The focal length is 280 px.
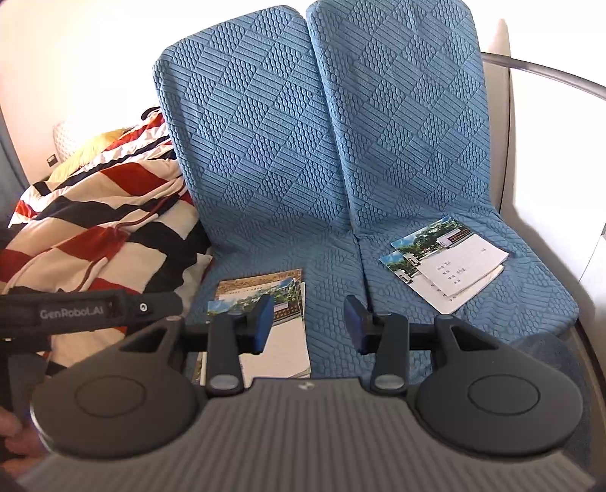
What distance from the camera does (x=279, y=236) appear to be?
2.188 feet

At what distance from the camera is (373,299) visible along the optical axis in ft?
1.59

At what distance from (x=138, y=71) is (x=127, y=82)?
0.12 m

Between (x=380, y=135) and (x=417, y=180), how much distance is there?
13.0cm

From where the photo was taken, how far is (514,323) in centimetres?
34.4

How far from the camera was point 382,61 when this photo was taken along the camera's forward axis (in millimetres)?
442

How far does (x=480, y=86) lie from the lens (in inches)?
17.37

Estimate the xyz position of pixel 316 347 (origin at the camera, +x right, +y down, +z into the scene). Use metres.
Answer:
(0.013, 0.175, 0.427)

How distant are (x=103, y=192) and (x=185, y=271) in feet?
1.11

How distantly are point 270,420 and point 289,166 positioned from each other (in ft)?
1.86

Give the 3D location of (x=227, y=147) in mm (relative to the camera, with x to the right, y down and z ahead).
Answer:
(-172, -195, 568)

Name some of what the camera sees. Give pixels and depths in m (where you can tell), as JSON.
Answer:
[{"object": "blanket", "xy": [95, 227], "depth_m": 0.502}, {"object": "grey rail", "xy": [549, 72]}]

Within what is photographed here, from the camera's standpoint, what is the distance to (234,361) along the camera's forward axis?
0.07 meters

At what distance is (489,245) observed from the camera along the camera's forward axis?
487 millimetres

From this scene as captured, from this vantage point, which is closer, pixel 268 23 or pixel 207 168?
pixel 268 23

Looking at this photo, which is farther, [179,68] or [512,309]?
[179,68]

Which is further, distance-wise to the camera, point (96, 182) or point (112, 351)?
point (96, 182)

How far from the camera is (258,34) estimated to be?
43.8cm
